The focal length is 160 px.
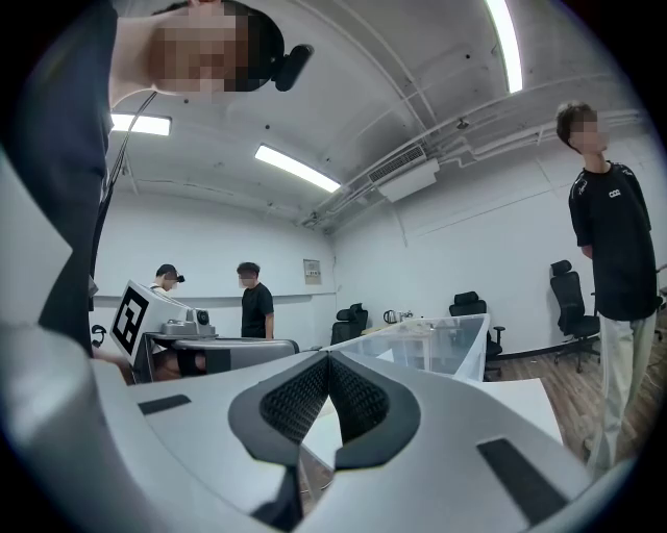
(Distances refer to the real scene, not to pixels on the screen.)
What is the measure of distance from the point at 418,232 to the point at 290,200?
2492mm

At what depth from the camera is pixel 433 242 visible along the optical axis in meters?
2.391

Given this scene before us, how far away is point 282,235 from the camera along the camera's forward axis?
10.361ft

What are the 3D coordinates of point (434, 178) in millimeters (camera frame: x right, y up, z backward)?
(1643, 1482, -2099)

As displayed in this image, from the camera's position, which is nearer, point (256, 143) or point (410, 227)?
point (256, 143)

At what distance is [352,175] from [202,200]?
2.753 m

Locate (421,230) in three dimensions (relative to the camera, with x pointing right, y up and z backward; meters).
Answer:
(1.568, 0.690, -2.537)

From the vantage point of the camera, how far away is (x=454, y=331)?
0.628 metres

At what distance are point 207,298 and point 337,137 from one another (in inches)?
121.99

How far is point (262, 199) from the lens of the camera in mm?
2504

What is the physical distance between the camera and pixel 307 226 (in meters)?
3.584

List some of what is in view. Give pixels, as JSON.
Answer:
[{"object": "person", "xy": [611, 281]}, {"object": "basket", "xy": [438, 345]}]

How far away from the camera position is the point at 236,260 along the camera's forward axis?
7.961ft

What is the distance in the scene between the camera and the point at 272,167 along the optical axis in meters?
2.173

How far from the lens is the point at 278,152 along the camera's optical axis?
5.008 ft

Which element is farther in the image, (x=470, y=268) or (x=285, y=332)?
(x=285, y=332)

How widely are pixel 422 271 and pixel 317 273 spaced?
7.172 ft

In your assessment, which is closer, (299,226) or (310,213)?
(310,213)
